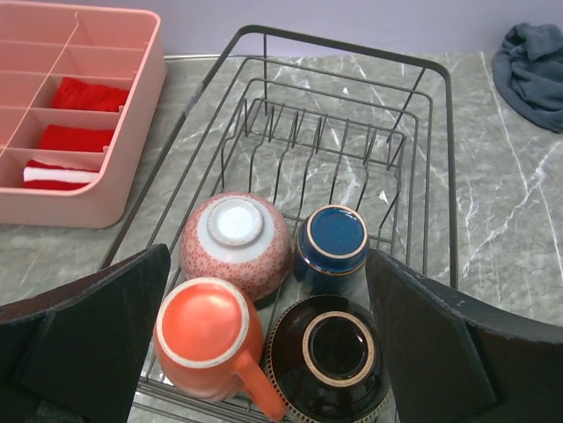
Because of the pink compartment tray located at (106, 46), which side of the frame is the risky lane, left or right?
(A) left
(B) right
A
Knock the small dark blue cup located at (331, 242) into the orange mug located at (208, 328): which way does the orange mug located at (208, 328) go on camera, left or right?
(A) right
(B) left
B
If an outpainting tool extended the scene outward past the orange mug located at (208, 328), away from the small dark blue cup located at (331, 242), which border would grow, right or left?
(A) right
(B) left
B
